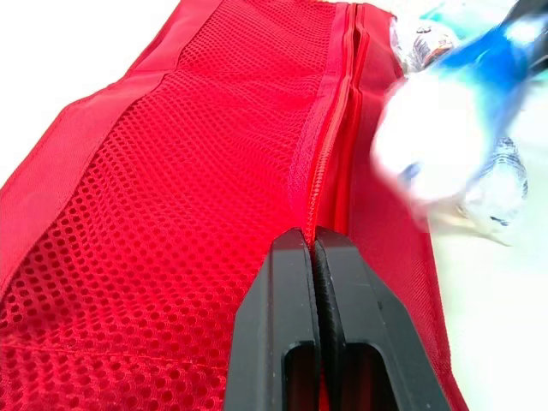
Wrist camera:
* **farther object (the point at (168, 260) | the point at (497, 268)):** The point at (497, 268)
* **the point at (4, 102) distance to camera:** 0.197 meters
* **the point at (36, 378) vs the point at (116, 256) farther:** The point at (116, 256)
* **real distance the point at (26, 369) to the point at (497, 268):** 0.175 meters
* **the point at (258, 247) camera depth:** 0.113 meters
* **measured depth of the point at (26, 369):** 0.092 meters
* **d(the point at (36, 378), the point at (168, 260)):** 0.046 meters
